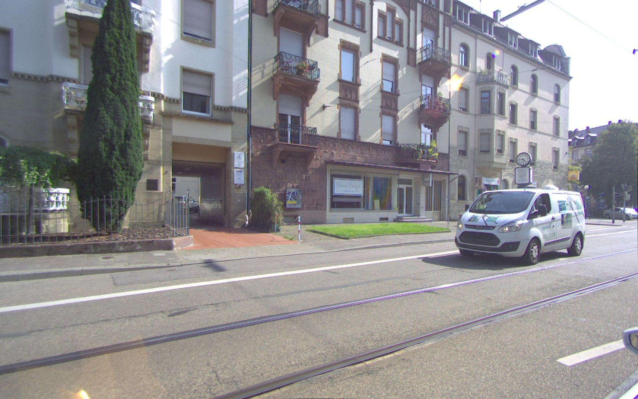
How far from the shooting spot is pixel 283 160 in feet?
59.9

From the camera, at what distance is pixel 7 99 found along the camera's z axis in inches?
478

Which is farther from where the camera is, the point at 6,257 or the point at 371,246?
the point at 371,246

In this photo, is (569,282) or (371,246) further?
(371,246)

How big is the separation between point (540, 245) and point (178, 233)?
34.9 ft

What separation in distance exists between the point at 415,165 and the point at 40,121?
66.5 feet

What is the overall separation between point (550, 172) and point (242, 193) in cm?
3481

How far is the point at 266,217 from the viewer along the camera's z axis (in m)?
14.5

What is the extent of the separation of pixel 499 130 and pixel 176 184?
3249 centimetres

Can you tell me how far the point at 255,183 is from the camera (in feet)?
56.8

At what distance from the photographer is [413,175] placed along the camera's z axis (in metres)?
24.5

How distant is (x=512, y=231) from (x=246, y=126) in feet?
43.2

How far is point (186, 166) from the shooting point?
64.8 ft

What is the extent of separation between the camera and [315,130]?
19.3 meters

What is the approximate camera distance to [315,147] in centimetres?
1824

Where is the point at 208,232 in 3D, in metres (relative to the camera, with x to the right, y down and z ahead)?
(-4.64, 1.21, 13.47)

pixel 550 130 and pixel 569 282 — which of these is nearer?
pixel 569 282

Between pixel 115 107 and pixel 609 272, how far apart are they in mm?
13039

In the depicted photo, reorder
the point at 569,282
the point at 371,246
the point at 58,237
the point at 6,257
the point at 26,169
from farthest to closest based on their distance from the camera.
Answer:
the point at 371,246 > the point at 58,237 > the point at 26,169 > the point at 6,257 > the point at 569,282

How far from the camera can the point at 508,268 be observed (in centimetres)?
757

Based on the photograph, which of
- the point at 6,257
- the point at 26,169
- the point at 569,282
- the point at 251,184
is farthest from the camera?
the point at 251,184

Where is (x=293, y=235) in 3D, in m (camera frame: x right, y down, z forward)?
(-1.14, 1.30, 13.14)

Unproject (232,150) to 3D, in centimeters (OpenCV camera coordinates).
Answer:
(-446, -247, 1641)
